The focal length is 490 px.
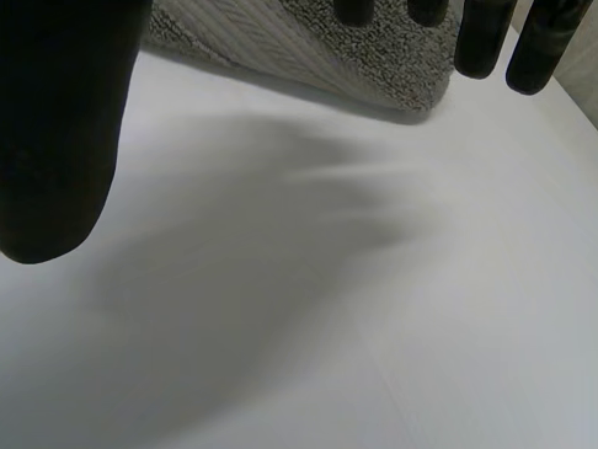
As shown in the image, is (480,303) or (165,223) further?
(480,303)

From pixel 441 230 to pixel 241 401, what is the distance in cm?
18.1

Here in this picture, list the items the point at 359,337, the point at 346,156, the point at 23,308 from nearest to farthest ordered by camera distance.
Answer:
the point at 23,308 → the point at 359,337 → the point at 346,156

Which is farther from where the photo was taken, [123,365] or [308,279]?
[308,279]

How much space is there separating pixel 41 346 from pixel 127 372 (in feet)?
0.103

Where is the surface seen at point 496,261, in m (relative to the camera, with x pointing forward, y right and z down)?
(0.333, 0.138, 0.026)

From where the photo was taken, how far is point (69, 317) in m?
0.192

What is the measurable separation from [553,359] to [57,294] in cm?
28.3

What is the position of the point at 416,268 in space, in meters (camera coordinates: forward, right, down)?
(0.290, 0.071, 0.027)

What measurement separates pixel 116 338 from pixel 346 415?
0.103m

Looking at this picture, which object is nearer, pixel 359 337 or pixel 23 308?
pixel 23 308

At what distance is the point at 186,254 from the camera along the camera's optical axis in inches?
8.98

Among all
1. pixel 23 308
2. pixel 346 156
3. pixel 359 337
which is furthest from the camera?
pixel 346 156

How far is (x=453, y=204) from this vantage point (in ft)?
1.132

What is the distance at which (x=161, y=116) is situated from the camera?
26.8cm

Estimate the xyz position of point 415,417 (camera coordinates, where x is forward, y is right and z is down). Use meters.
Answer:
(0.235, 0.056, 0.093)

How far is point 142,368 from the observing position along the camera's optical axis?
195mm

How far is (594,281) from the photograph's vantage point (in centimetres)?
38.0

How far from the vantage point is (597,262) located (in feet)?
1.308

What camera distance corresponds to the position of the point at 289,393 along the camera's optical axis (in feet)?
0.699

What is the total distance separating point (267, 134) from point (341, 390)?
6.00 inches

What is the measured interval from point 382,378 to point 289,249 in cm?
7.9

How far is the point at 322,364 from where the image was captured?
0.228 m
